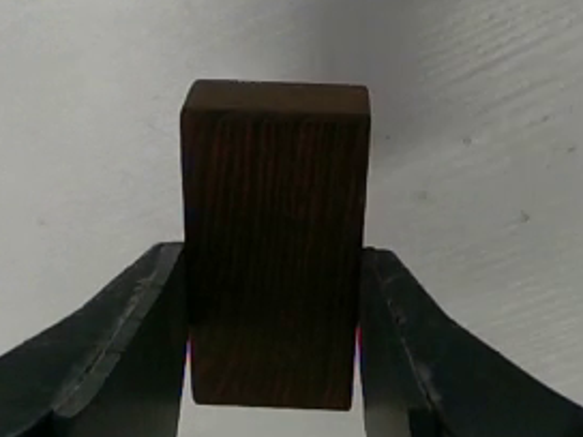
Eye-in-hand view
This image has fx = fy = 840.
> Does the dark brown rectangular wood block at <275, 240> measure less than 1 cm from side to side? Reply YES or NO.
NO
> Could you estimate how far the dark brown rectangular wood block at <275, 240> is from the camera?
Close to 14.0 cm.
